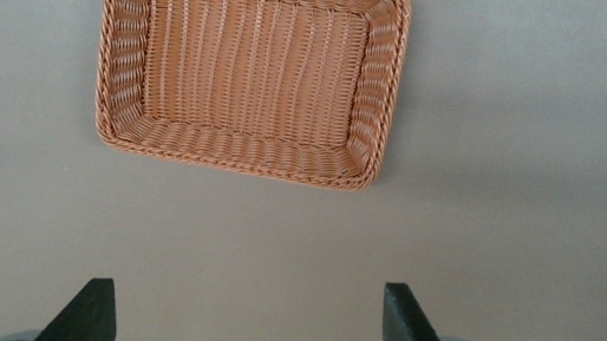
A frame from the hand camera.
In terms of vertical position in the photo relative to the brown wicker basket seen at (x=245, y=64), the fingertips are further down.
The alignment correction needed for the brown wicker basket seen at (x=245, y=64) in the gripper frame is 3.3 cm left and 11.5 cm up.
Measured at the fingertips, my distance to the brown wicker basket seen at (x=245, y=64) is 44.2 cm.
